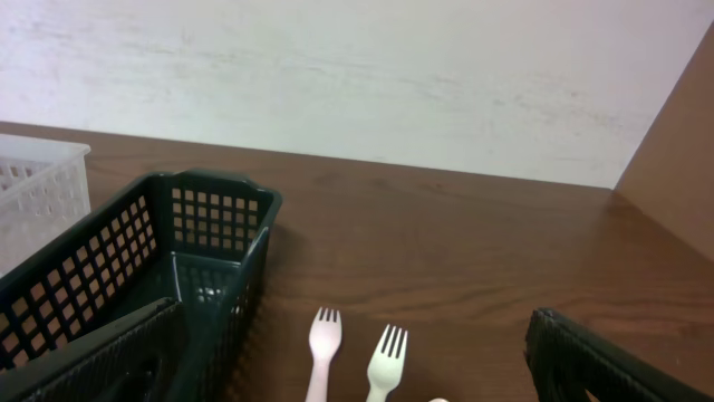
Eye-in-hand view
Range to the point at (x=289, y=310)?
Options: 18 inches | 6 inches | 13 inches | 9 inches
13 inches
Please determine how far apart the point at (x=375, y=19) and the point at (x=285, y=133) are.
Options: 9 inches | 4 inches | 6 inches
9 inches
Let me know whether the point at (x=375, y=19) is farther from the camera than 50 inches.
Options: Yes | No
No
What's the distance to the point at (x=678, y=34) from the camera position?
Options: 47 inches | 22 inches | 99 inches
22 inches
Is the point at (x=47, y=217) out past 5.1 inches from the camera?
Options: No | Yes
Yes
Report the depth value at the point at (x=285, y=133).
Options: 12 inches | 24 inches
24 inches
